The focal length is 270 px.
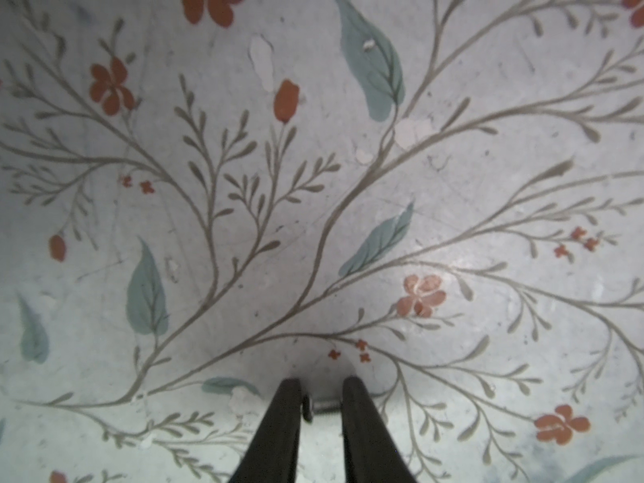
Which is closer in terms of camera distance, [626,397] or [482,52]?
[482,52]

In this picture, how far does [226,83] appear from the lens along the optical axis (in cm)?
7.5

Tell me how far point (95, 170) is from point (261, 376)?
8.2 cm

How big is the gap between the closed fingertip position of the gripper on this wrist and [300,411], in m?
0.011

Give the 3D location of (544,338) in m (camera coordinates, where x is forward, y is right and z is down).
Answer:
(0.091, 0.076, 0.031)

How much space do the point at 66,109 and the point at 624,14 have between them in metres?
0.151

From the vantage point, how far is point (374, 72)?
72mm

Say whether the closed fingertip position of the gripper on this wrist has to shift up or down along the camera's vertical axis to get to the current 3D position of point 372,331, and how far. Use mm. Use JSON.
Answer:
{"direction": "up", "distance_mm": 21}

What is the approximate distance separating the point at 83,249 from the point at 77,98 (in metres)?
0.043

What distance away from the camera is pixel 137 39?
0.073m

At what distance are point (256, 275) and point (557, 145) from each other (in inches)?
3.80

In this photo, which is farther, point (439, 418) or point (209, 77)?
point (439, 418)

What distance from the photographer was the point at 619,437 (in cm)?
10.0

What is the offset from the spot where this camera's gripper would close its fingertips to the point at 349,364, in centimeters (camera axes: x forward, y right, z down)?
(0.1, 0.8, -0.9)

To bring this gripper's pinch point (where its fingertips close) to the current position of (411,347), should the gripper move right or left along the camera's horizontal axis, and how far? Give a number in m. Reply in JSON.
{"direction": "right", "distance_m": 0.029}

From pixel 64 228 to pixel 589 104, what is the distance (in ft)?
0.524

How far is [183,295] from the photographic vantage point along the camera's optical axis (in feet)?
0.303

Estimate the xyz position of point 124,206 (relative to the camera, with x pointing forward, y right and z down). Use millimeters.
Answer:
(86, -62, -10)

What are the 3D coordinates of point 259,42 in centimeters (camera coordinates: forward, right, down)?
(7.2, -1.7, -4.9)

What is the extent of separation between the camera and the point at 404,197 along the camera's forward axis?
0.081 metres

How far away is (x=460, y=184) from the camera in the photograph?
0.080 m

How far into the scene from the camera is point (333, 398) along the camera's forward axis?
0.327 ft

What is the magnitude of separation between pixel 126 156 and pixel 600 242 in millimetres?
146

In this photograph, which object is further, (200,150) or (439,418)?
(439,418)

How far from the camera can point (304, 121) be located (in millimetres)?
76
